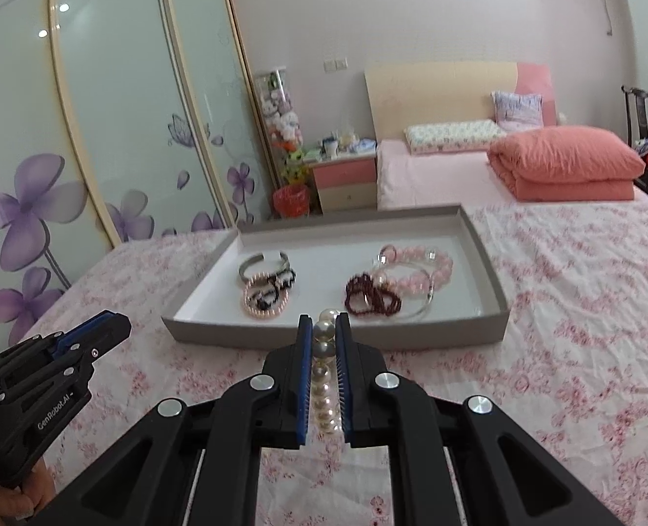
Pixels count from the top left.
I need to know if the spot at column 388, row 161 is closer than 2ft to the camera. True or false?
False.

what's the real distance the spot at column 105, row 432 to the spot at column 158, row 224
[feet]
4.0

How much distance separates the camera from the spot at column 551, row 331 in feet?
0.7

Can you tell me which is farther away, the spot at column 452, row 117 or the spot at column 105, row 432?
spot at column 452, row 117

